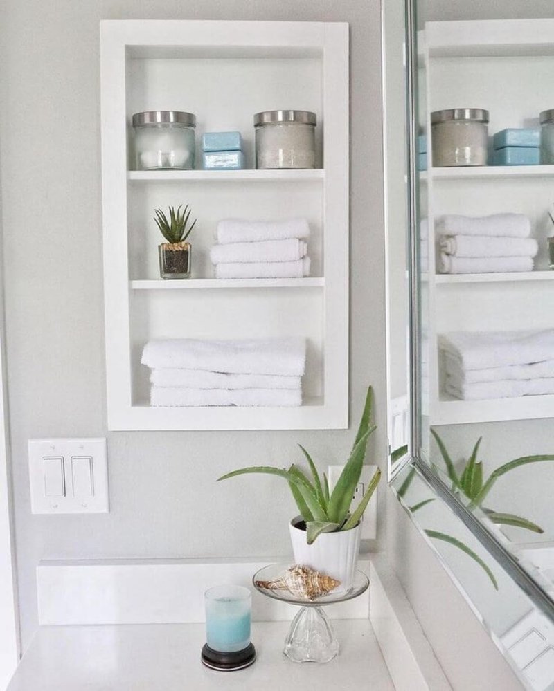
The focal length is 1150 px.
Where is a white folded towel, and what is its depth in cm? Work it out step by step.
Pixel: (229, 355)
Opposite edges: (143, 353), (305, 357)
Apparent span = √((305 − 143)² + (357 − 353)²) = 162 px
Actual span ≈ 23.3 cm
Distance from the camera = focal length × actual span / apparent span = 1150 × 23.3 / 162 = 165.4 cm
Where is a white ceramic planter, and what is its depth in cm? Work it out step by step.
Pixel: (328, 553)
Opposite edges: (290, 534), (356, 566)
Apparent span = √((356 − 290)² + (566 − 534)²) = 73 px
Actual span ≈ 10.0 cm
Distance from the camera = focal length × actual span / apparent span = 1150 × 10.0 / 73 = 157.5 cm
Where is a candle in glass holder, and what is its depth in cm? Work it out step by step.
Pixel: (228, 618)
Opposite edges: (228, 585), (228, 652)
Apparent span = 652 − 585 = 67 px
Actual span ≈ 9.2 cm
Distance from the camera = focal length × actual span / apparent span = 1150 × 9.2 / 67 = 157.9 cm
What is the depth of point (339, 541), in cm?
157.1
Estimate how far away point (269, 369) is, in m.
1.651
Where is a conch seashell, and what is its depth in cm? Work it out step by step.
Pixel: (302, 582)
Opposite edges: (256, 581), (340, 584)
Apparent span = √((340 − 256)² + (584 − 581)²) = 84 px
Actual span ≈ 11.3 cm
Distance from the camera = focal length × actual span / apparent span = 1150 × 11.3 / 84 = 154.7 cm
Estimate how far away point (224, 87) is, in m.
1.696
